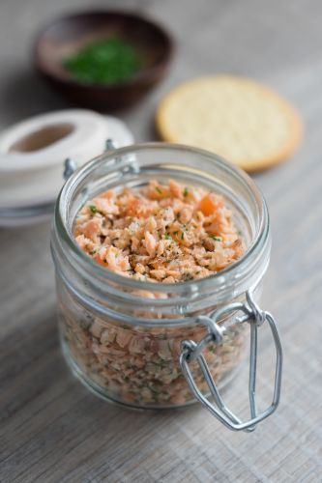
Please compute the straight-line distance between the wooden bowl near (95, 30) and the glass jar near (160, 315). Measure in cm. Roughly 25.2 centimeters in a straight line.
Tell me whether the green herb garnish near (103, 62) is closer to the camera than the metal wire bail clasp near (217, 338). No.
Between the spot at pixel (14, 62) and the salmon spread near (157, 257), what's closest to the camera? The nearer one is the salmon spread near (157, 257).
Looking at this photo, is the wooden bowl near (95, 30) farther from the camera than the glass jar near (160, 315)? Yes.
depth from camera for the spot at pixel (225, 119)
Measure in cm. 51.3 centimeters or so.
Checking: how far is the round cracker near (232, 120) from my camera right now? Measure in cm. 51.3 centimeters from the camera.
